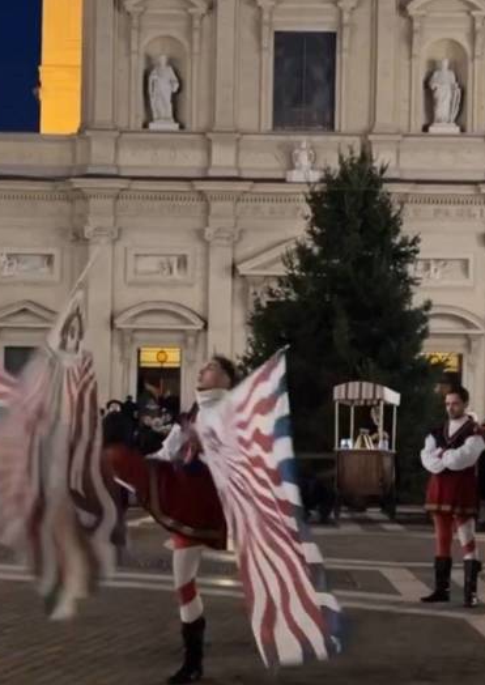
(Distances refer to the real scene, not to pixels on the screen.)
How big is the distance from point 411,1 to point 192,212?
28.4ft

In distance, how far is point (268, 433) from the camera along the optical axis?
342 inches

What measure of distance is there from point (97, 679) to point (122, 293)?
32375 mm

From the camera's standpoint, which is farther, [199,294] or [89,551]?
[199,294]

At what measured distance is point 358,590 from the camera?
13.9m

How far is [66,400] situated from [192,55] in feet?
114

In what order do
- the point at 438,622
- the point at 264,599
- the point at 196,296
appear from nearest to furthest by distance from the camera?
the point at 264,599, the point at 438,622, the point at 196,296

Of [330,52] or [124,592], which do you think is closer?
[124,592]

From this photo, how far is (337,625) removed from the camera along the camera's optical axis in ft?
29.3

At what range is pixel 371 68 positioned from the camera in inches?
1647

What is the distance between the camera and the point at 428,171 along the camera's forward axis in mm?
41293

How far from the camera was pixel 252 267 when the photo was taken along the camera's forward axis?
40630 millimetres

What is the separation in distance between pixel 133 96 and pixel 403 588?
29.9 m

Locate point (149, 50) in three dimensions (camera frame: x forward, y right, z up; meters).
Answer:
(42.36, -2.71, 8.52)

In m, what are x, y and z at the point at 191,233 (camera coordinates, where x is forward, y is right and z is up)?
(41.30, -1.45, 3.11)

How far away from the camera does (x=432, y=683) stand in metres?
9.08

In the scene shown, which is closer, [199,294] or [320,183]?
[320,183]

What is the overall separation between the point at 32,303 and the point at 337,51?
37.4 ft

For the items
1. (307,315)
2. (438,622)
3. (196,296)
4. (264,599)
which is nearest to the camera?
(264,599)

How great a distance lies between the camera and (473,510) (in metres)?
12.5

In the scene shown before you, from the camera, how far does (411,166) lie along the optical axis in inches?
1627

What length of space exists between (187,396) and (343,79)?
33.5ft

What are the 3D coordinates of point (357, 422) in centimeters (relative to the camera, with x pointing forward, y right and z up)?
(2635, 209, -146)
